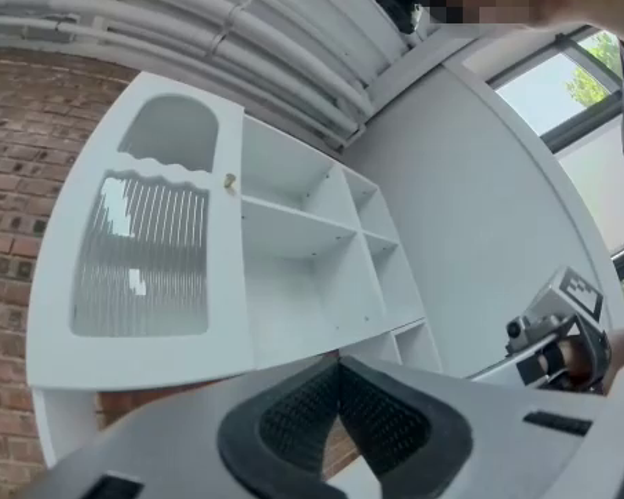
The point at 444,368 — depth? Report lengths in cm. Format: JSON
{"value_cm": 82.4}
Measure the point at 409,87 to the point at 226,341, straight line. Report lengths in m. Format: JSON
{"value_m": 1.796}
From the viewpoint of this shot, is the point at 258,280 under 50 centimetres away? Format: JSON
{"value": false}
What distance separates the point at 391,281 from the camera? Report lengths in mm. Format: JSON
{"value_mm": 823}
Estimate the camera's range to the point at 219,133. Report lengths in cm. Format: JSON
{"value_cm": 43.5}
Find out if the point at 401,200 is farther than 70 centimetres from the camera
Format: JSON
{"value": true}
